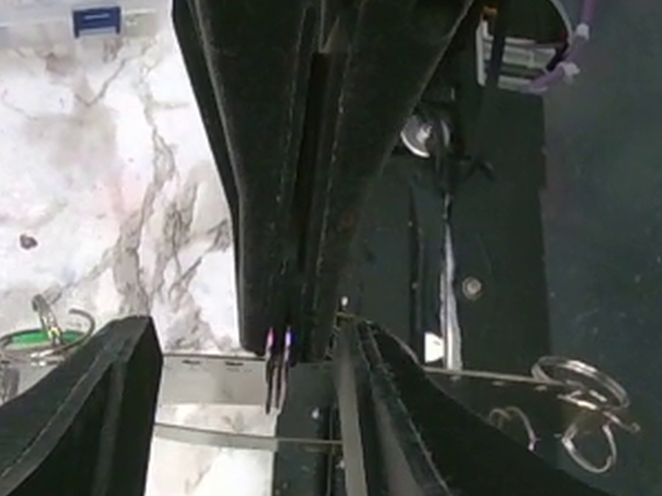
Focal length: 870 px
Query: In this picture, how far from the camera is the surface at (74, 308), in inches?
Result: 17.6 inches
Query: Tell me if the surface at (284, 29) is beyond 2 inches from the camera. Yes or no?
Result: yes
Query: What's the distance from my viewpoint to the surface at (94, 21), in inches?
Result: 18.5 inches
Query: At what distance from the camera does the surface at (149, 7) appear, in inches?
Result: 18.8 inches
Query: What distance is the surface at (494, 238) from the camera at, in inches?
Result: 20.4 inches
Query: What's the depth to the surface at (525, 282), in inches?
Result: 20.1 inches
